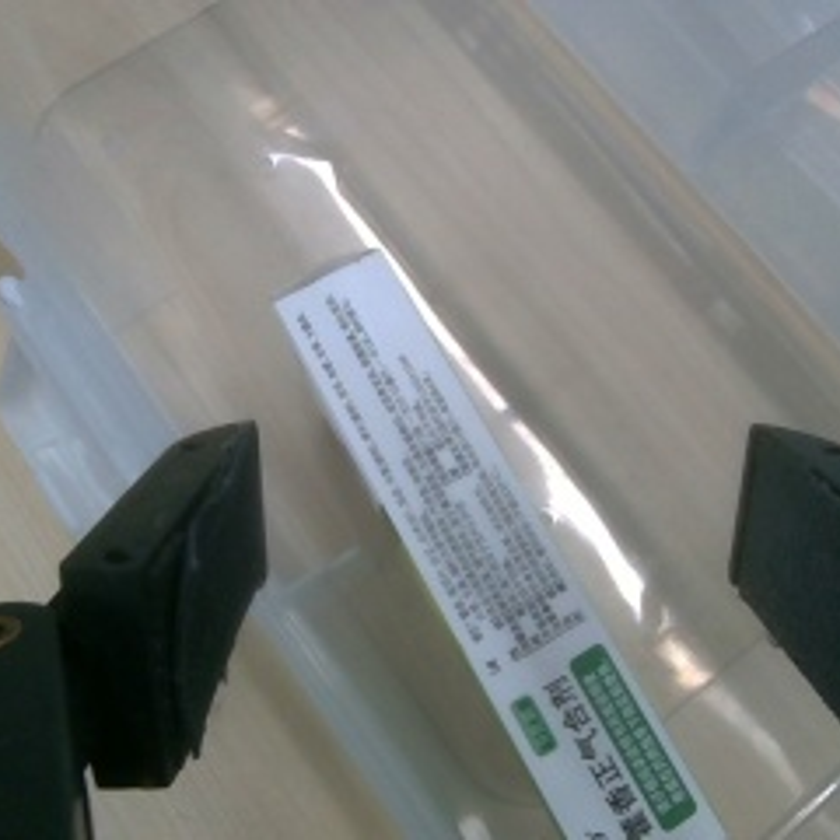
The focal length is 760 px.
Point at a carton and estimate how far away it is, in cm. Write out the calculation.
Position in the image: (460, 526)
Opposite edges: (438, 605), (546, 541)
Size in pixels = sqrt((546 - 438)**2 + (605 - 541)**2) = 126 px
True size ~ 2.5 cm
Distance = focal length * true size / size in pixels = 760 * 2.5 / 126 = 15.1 cm
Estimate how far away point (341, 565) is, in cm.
24.9
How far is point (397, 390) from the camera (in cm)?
16.1
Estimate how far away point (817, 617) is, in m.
0.085
